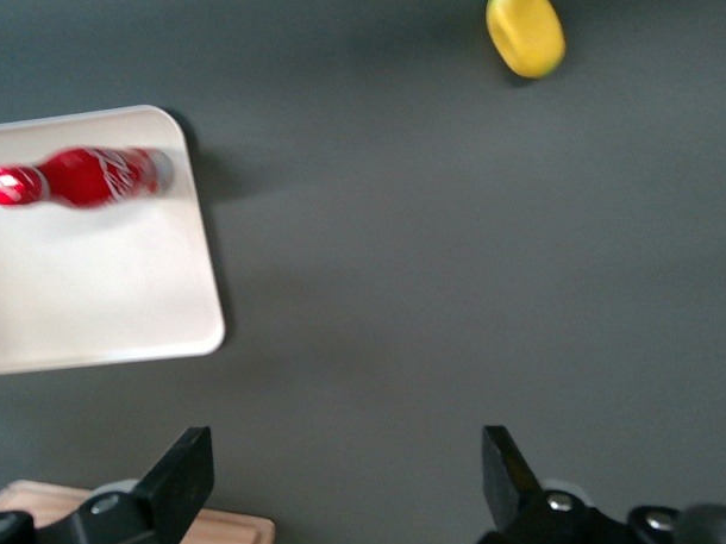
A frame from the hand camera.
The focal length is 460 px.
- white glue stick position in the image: not visible
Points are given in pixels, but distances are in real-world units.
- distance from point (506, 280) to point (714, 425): 30.5 centimeters
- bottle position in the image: (86, 176)
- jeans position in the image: jeans not visible
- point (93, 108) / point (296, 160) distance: 21.1 centimeters
